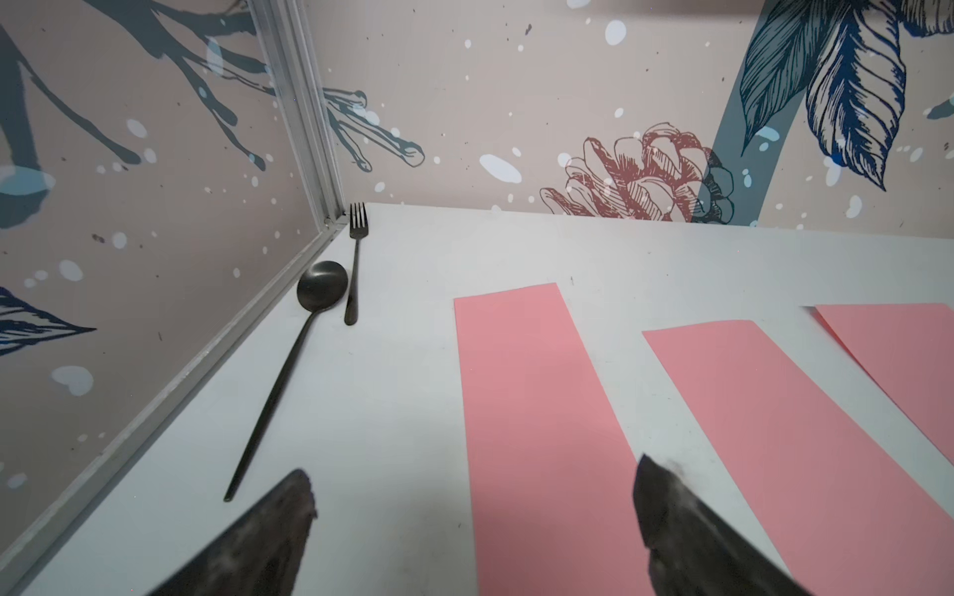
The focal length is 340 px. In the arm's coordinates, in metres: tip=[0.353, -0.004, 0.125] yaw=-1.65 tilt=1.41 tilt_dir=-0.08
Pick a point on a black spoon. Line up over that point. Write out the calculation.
Black spoon: pixel (323, 284)
Spot straight below the gripper: below the picture
Gap right in the picture ≈ -0.151 m
Gap up in the picture ≈ 0.225 m
Picture right, in the arm's axes = (cos(yaw), sin(yaw)) = (cos(-1.65), sin(-1.65)) = (-0.079, -0.997)
Picture up, in the arm's axes = (-sin(yaw), cos(yaw)) = (0.997, -0.079)
Move = gap right · picture right + gap up · picture up = -0.151 · (-0.079, -0.997) + 0.225 · (0.997, -0.079) = (0.236, 0.133) m
Goal = tip + move = (0.353, -0.004) + (0.236, 0.133) = (0.589, 0.129) m
Length of the move = √(0.236² + 0.133²) = 0.271 m
Already lined up (within 0.02 m)? 0.271 ≥ 0.02, so no
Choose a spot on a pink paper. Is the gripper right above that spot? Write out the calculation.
Pink paper: pixel (856, 526)
Spot straight below the gripper: below the picture
Gap right in the picture ≈ 0.212 m
Gap up in the picture ≈ 0.031 m
Picture right, in the arm's axes = (cos(yaw), sin(yaw)) = (cos(-1.65), sin(-1.65)) = (-0.079, -0.997)
Picture up, in the arm's axes = (-sin(yaw), cos(yaw)) = (0.997, -0.079)
Move = gap right · picture right + gap up · picture up = 0.212 · (-0.079, -0.997) + 0.031 · (0.997, -0.079) = (0.014, -0.214) m
Goal = tip + move = (0.353, -0.004) + (0.014, -0.214) = (0.367, -0.218) m
Length of the move = √(0.014² + (-0.214)²) = 0.214 m
Lined up (within 0.02 m)? 0.214 ≥ 0.02, so no
